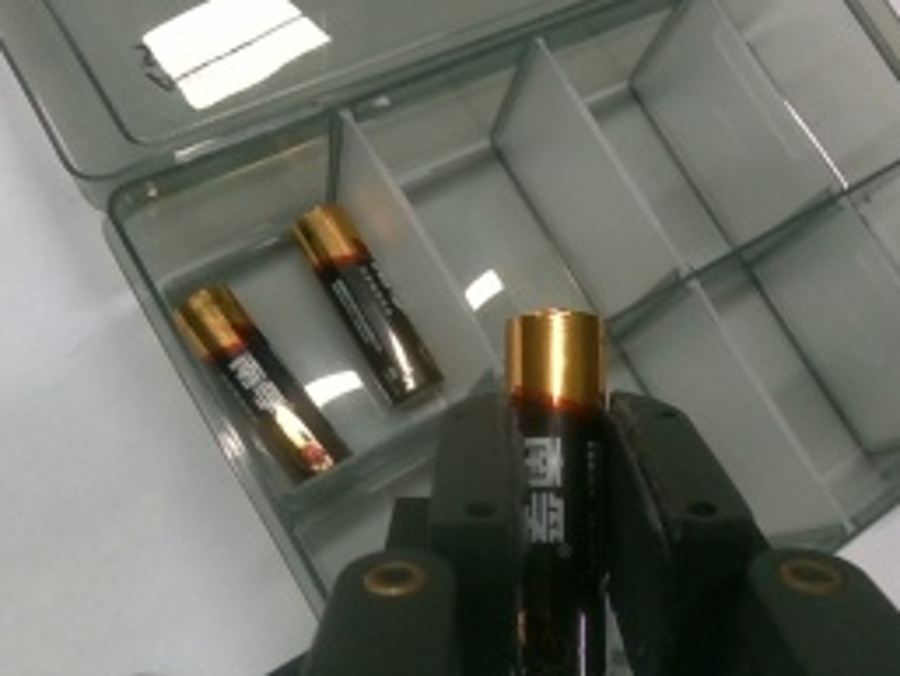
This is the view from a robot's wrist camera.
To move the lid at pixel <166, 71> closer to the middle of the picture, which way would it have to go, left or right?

Right.

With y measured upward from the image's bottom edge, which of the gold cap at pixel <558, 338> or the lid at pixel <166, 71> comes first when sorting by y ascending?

The gold cap.

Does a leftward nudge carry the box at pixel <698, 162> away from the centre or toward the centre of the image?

Toward the centre.

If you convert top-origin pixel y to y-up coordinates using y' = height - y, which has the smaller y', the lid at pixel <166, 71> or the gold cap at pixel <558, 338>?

The gold cap.

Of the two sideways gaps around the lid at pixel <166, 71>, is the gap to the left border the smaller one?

Yes.

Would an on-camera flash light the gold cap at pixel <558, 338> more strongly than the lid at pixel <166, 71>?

Yes.

